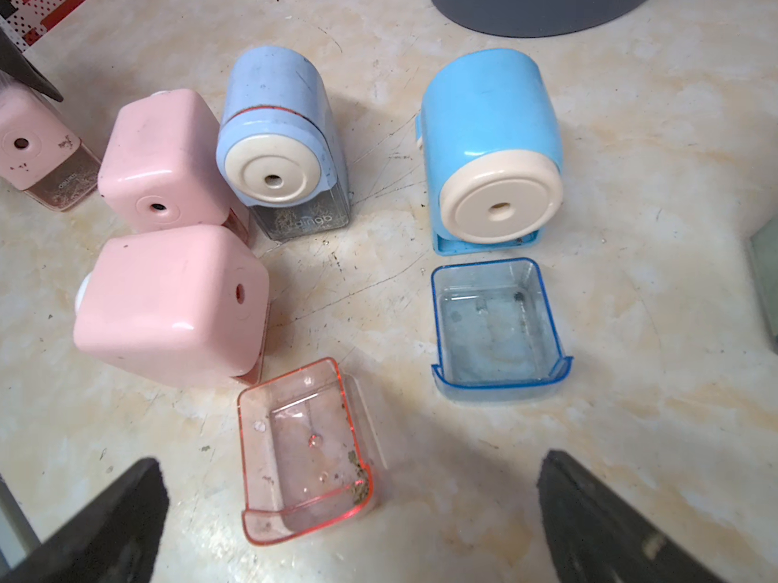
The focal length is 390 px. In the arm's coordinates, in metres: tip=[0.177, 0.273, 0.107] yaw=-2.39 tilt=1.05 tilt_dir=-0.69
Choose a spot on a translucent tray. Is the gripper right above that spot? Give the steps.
Translucent tray: pixel (306, 470)
Where the gripper would land: (398, 508)
Offset right in the image ≈ -0.043 m
Offset up in the image ≈ 0.016 m
Image right, in the arm's axes = (cos(yaw), sin(yaw)) = (cos(-2.39), sin(-2.39)) = (-0.731, -0.683)
Image up, in the arm's axes = (-sin(yaw), cos(yaw)) = (0.683, -0.731)
Move = offset right × image right + offset up × image up = -0.043 × (-0.731, -0.683) + 0.016 × (0.683, -0.731) = (0.042, 0.018) m
Goal = tip + move = (0.177, 0.273) + (0.042, 0.018) = (0.219, 0.291) m
Length of the move = √(0.042² + 0.018²) = 0.046 m
Lined up (within 0.02 m)? 0.046 ≥ 0.02, so no
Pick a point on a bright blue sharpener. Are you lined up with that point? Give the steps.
Bright blue sharpener: pixel (488, 129)
Where the gripper would land: (398, 508)
Offset right in the image ≈ 0.055 m
Offset up in the image ≈ 0.121 m
Image right, in the arm's axes = (cos(yaw), sin(yaw)) = (cos(-2.39), sin(-2.39)) = (-0.731, -0.683)
Image up, in the arm's axes = (-sin(yaw), cos(yaw)) = (0.683, -0.731)
Move = offset right × image right + offset up × image up = 0.055 × (-0.731, -0.683) + 0.121 × (0.683, -0.731) = (0.042, -0.126) m
Goal = tip + move = (0.177, 0.273) + (0.042, -0.126) = (0.219, 0.147) m
Length of the move = √(0.042² + (-0.126)²) = 0.133 m
Lined up (within 0.02 m)? 0.133 ≥ 0.02, so no
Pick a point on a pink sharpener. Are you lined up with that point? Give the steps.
Pink sharpener: pixel (176, 290)
Where the gripper would land: (398, 508)
Offset right in the image ≈ -0.075 m
Offset up in the image ≈ 0.069 m
Image right, in the arm's axes = (cos(yaw), sin(yaw)) = (cos(-2.39), sin(-2.39)) = (-0.731, -0.683)
Image up, in the arm's axes = (-sin(yaw), cos(yaw)) = (0.683, -0.731)
Move = offset right × image right + offset up × image up = -0.075 × (-0.731, -0.683) + 0.069 × (0.683, -0.731) = (0.102, 0.001) m
Goal = tip + move = (0.177, 0.273) + (0.102, 0.001) = (0.279, 0.274) m
Length of the move = √(0.102² + 0.001²) = 0.102 m
Lined up (within 0.02 m)? 0.102 ≥ 0.02, so no
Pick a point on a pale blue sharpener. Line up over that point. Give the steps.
Pale blue sharpener: pixel (280, 154)
Where the gripper would land: (398, 508)
Offset right in the image ≈ -0.037 m
Offset up in the image ≈ 0.133 m
Image right, in the arm's axes = (cos(yaw), sin(yaw)) = (cos(-2.39), sin(-2.39)) = (-0.731, -0.683)
Image up, in the arm's axes = (-sin(yaw), cos(yaw)) = (0.683, -0.731)
Move = offset right × image right + offset up × image up = -0.037 × (-0.731, -0.683) + 0.133 × (0.683, -0.731) = (0.118, -0.072) m
Goal = tip + move = (0.177, 0.273) + (0.118, -0.072) = (0.295, 0.201) m
Length of the move = √(0.118² + (-0.072)²) = 0.138 m
Lined up already (within 0.02 m)? 0.138 ≥ 0.02, so no
